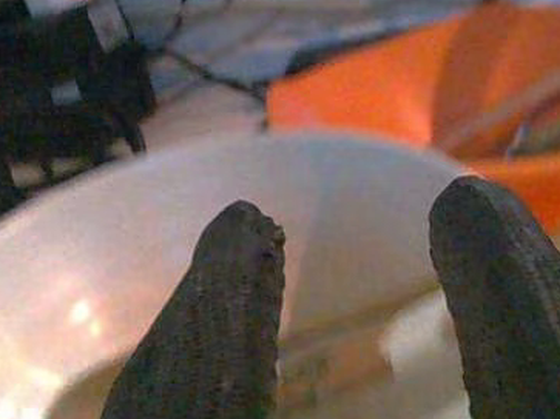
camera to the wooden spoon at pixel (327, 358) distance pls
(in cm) The wooden spoon at pixel (327, 358) sits about 15 cm away.
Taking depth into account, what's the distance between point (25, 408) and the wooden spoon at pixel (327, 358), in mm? Estimated: 92 mm.
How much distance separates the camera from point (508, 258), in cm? 8 cm from the camera.
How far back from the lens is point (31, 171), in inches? About 18 in.
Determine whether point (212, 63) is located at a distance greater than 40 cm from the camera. yes
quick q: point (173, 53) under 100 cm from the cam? yes
